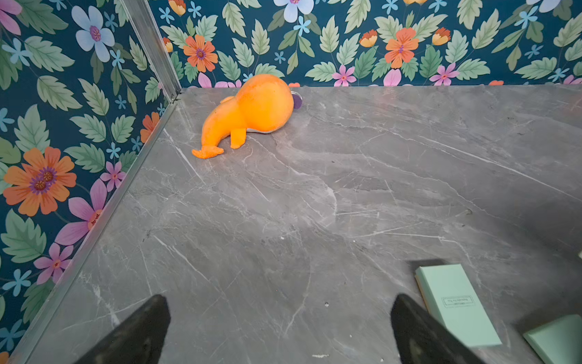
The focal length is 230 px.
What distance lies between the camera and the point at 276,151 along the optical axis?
459 mm

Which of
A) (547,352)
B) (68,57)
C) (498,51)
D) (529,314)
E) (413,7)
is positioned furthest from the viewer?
(498,51)

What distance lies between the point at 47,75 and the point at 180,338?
425 millimetres

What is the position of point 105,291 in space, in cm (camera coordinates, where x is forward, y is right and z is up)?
(31.7, -25.7, -14.1)

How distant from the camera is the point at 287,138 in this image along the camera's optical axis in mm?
481

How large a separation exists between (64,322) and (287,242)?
0.306 meters

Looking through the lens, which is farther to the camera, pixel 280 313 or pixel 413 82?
pixel 413 82

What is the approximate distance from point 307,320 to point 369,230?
0.490ft

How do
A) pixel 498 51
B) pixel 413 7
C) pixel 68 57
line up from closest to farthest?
1. pixel 68 57
2. pixel 413 7
3. pixel 498 51

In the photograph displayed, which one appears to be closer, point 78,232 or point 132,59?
point 78,232

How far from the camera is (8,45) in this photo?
30.0 centimetres

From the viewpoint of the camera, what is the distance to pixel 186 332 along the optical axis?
0.941 ft

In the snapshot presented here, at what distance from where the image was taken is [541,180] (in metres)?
0.400

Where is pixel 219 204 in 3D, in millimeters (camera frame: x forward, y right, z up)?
(394, -123, -36)

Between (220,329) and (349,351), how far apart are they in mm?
155

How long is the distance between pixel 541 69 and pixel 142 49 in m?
0.928

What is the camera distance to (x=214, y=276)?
0.325 m

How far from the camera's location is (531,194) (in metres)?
0.385

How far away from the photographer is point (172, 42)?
1.841ft

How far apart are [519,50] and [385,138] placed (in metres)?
0.360

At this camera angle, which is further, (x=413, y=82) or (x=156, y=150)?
(x=413, y=82)

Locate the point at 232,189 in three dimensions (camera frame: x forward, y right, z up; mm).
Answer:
(411, -106, -12)

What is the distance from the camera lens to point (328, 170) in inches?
16.84
